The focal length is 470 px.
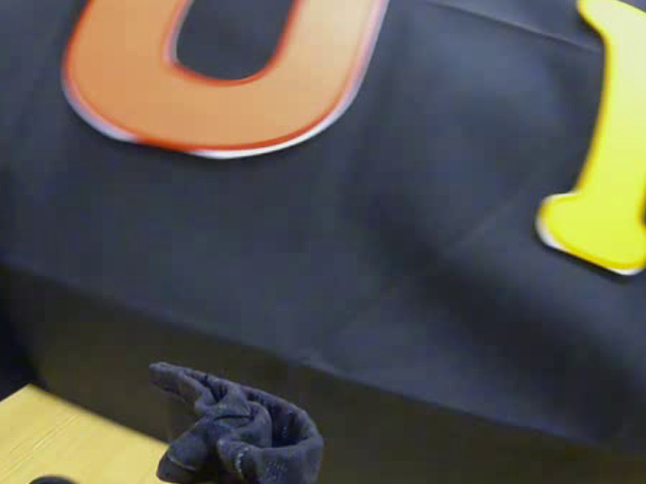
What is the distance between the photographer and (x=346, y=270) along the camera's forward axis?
1.096ft

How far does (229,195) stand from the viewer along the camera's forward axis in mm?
331

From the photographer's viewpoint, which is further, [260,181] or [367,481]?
[367,481]

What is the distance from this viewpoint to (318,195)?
328mm

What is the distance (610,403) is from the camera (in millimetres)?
335

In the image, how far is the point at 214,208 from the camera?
332 mm

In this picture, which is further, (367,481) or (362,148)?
(367,481)

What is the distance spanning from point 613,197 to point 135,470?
0.525m

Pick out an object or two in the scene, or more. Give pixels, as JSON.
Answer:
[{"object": "dark jeans", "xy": [243, 441]}]

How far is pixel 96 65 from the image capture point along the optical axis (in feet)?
1.056

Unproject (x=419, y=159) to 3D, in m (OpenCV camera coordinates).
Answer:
(0.069, -0.068, 0.322)

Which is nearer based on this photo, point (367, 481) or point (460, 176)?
point (460, 176)

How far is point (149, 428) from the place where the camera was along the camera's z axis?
41.9 centimetres

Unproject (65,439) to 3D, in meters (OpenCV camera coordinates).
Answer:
(-0.270, 0.229, 0.388)

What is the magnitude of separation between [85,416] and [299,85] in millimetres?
444

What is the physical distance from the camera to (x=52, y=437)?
38.4 centimetres

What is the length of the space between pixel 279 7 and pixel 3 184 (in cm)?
28.5

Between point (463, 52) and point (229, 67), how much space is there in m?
0.172
